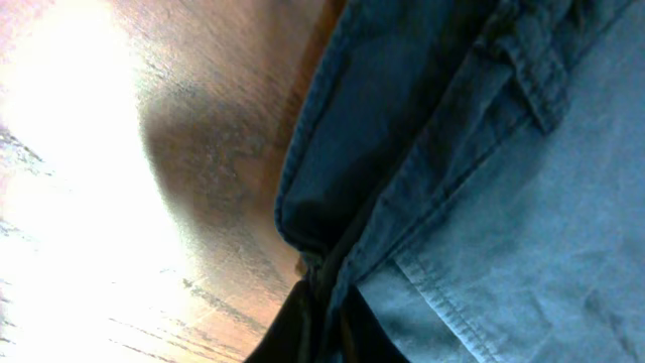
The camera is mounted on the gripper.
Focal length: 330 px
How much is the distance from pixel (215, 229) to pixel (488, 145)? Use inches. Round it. 4 in
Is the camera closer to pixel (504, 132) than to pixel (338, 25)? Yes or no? no
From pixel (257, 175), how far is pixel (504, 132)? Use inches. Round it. 3 in
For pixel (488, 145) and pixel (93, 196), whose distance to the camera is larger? pixel (488, 145)
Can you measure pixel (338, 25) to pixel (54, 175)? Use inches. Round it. 3 in
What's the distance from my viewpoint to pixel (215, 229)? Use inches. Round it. 4 in
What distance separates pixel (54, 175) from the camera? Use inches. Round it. 3 in
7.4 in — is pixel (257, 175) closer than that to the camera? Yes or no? yes
